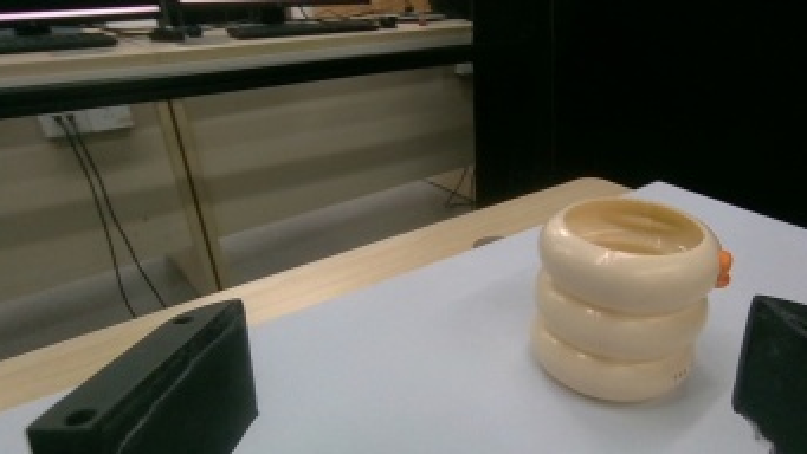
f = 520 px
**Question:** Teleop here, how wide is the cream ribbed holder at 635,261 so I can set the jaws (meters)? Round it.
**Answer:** Approximately 0.10 meters.

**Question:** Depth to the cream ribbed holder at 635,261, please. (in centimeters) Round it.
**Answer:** That's 26 centimeters.

